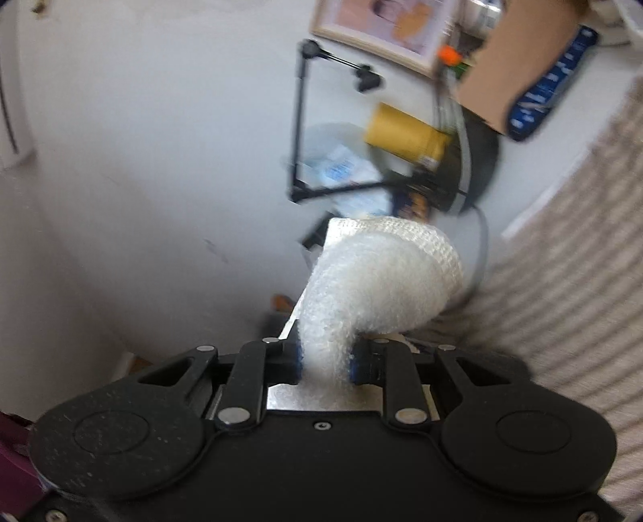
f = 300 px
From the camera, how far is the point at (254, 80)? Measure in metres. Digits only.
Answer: 0.511
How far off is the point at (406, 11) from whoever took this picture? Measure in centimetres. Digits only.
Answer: 32.6
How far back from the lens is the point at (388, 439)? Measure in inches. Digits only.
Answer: 2.0
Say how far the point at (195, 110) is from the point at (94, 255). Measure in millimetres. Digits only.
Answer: 1121
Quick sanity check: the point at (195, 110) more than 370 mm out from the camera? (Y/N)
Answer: Y
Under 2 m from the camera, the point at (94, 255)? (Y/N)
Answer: Y
